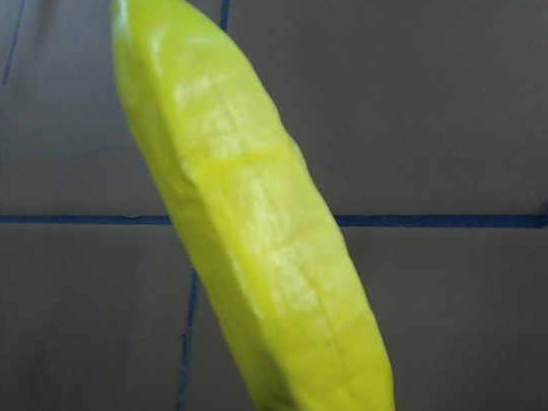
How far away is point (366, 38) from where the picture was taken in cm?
43.1

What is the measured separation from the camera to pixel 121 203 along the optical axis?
0.534 metres

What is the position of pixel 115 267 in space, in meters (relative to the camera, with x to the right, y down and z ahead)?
(-0.174, 0.068, 0.517)

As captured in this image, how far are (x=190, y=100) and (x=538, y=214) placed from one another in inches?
11.66

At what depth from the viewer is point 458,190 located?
14.26 inches

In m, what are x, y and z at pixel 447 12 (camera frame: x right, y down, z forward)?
(0.151, -0.168, 0.398)

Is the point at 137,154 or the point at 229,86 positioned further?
the point at 137,154

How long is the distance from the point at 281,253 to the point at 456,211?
27.0 cm

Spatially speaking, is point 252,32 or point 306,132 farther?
point 252,32

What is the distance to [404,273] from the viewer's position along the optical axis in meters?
0.368

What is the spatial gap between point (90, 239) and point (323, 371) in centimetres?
47.6

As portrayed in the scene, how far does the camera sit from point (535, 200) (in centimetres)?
33.5

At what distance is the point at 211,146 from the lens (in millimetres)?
131

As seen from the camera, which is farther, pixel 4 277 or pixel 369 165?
pixel 4 277

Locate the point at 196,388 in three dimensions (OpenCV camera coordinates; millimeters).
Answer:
(-71, 169, 435)

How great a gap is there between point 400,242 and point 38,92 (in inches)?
21.69

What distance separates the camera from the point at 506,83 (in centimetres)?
36.2

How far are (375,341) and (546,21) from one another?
34.3 cm

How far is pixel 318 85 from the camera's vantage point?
1.457 ft

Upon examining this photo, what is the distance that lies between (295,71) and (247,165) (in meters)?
0.351

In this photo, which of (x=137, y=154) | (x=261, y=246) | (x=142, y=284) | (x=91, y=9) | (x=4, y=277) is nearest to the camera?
(x=261, y=246)

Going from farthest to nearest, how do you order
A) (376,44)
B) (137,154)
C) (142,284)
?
(137,154)
(142,284)
(376,44)

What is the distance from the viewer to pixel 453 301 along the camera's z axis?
347 millimetres
